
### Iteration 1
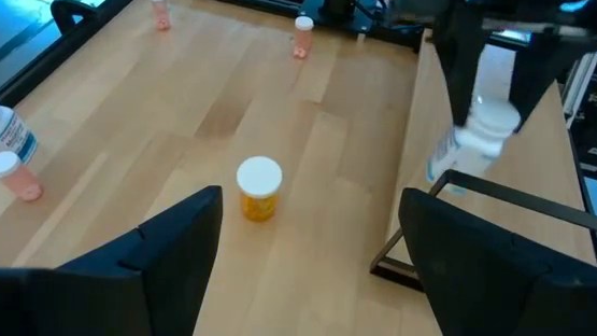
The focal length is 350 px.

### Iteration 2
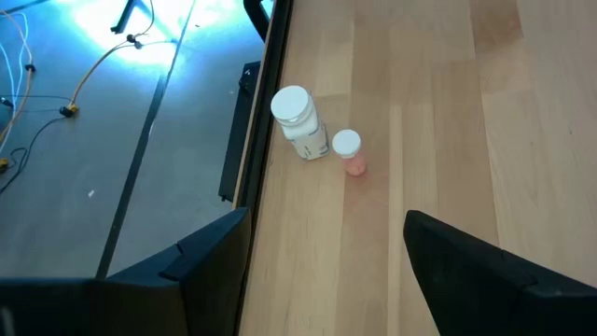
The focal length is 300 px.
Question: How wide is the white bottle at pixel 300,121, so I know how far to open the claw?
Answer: 0.039 metres

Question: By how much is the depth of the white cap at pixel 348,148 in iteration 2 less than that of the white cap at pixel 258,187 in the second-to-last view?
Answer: 0.056 metres


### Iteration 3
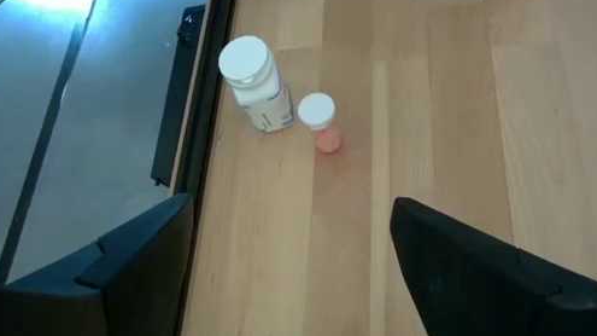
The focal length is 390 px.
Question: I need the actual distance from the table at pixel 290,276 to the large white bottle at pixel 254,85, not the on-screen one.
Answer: 0.149 metres

